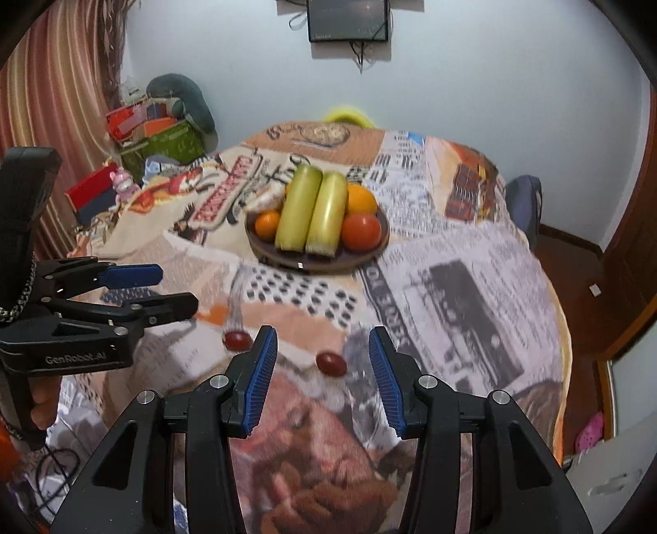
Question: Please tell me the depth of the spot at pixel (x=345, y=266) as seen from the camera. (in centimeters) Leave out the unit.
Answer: 28.0

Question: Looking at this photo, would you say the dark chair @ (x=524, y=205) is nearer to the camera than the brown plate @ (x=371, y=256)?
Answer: no

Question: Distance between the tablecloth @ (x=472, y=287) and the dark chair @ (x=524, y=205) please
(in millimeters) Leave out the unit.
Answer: 1181

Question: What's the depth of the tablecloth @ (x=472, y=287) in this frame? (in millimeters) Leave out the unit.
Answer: 269

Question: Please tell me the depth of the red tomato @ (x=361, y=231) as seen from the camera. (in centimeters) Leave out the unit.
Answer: 28.4

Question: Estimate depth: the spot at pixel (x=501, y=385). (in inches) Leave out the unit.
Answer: 7.4

